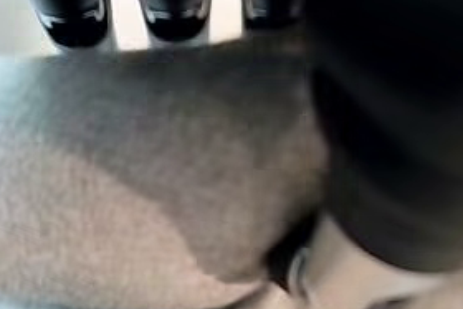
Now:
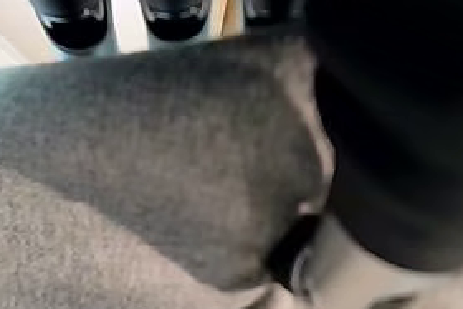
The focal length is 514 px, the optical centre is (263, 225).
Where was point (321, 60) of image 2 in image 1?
on the gripper
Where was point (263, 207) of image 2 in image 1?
moved
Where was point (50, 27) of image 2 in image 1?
on the gripper
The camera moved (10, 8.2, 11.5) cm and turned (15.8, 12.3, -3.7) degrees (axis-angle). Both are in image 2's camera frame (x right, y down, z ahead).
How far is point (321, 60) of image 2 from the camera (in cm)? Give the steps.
Match in image 1: it moves with the camera, so can't triangulate
Depth: about 7.1 cm
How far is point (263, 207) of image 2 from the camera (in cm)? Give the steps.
Match in image 1: it moved, so can't triangulate
Depth: about 10.5 cm
